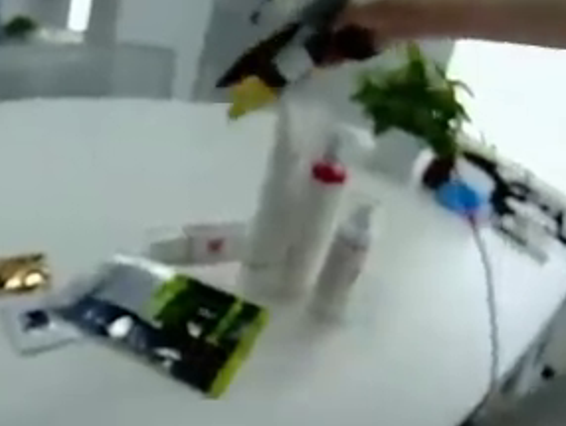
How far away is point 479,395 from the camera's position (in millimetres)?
360

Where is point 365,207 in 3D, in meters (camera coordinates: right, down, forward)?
(0.071, -0.007, 0.360)

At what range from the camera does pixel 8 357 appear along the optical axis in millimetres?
230

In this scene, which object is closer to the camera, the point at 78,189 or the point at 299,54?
the point at 299,54

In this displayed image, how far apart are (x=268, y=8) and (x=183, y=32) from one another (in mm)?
742

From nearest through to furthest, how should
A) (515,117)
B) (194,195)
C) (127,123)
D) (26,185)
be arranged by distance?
1. (26,185)
2. (194,195)
3. (127,123)
4. (515,117)

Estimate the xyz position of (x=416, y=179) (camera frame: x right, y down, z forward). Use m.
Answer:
(0.400, -0.115, 1.221)

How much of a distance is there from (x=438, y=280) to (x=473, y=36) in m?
0.347

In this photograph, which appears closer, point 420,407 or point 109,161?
point 420,407

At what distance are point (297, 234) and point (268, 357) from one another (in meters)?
0.124

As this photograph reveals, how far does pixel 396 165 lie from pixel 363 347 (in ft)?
2.796

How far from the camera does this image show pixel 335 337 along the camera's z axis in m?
0.371

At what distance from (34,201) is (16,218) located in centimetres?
5.4

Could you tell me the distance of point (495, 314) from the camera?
54.8cm

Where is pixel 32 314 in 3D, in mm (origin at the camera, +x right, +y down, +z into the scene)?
(-192, 71, 275)

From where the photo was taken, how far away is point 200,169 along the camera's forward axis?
0.694 m

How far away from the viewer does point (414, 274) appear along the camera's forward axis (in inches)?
22.21

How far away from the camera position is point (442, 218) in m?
0.907

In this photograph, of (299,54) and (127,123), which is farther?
(127,123)

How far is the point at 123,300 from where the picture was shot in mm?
323

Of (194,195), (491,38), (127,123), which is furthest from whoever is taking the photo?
(127,123)

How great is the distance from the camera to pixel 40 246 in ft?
1.188

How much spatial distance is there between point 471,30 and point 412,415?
0.349 metres
